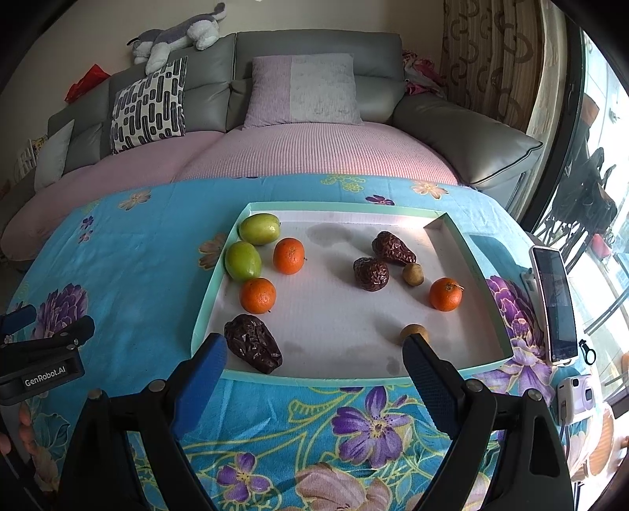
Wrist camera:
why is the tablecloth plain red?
it's not, it's blue with flowers
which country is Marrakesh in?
Marrakesh is in Morocco.
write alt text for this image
Robot gripper arms reach toward a table with a floral cloth, in front of a sofa.
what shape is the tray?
rectangular with rounded corners
depth from camera for the tray at <214, 287>
In centimetres, please. Leave out the unit.
22.7
